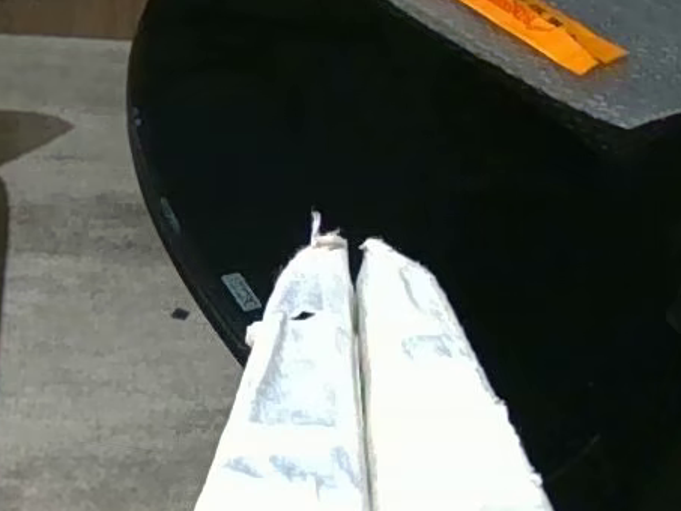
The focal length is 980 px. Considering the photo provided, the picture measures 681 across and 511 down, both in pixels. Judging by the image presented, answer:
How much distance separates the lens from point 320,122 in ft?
1.929

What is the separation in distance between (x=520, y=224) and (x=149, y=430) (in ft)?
1.686

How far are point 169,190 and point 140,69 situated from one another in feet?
0.397

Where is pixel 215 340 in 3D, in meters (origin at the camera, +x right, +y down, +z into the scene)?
(-0.137, 0.093, 1.039)

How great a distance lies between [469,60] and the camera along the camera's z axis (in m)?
0.681

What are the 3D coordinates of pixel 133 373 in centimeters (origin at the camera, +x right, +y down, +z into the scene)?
(-21.7, 12.2, 98.6)

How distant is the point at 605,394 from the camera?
1.491 ft

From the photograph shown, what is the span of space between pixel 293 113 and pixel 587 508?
0.979 ft

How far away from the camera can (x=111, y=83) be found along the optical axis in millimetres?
1395

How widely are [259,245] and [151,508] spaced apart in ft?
1.510

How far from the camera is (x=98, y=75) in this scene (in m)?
1.410

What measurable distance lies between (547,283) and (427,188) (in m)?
0.090

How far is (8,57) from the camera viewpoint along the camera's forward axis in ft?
4.614

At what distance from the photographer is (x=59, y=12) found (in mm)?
1536

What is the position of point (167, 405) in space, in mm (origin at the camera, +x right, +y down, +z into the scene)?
(-176, 151, 962)

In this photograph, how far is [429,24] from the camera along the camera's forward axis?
2.328 feet

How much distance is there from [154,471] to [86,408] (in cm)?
10.2

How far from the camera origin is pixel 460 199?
0.554m
